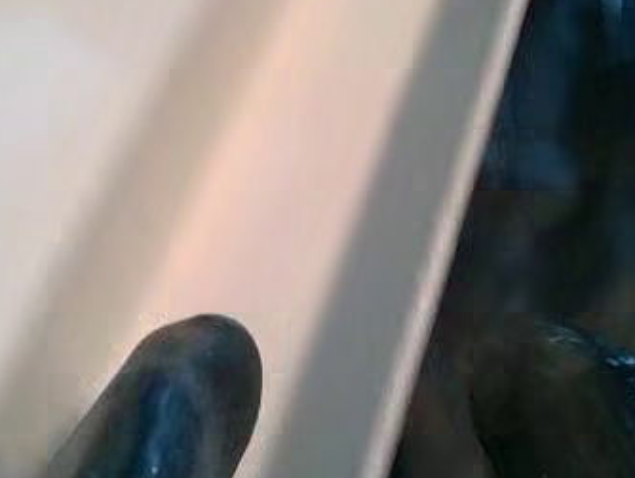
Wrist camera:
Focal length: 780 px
- Please compute the straight-line distance between the spot at pixel (308, 19) and the spot at pixel (436, 56).
Options: 4.1 inches | 2.7 inches | 1.2 inches | 1.8 inches
- 1.2 inches
- What's the depth to the spot at pixel (436, 56)?
Options: 4.7 inches | 6.9 inches
- 6.9 inches
- Quick one: depth of the spot at pixel (567, 391)?
Options: 1.4 inches | 3.0 inches | 6.5 inches
- 3.0 inches
- I want to know how far the spot at pixel (253, 119) is from the camera.
Options: 4.4 inches | 6.3 inches
- 6.3 inches
